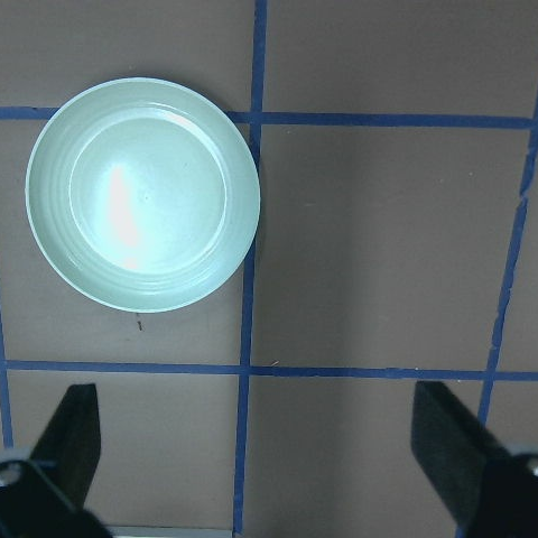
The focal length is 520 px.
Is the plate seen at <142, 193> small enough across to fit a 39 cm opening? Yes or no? yes
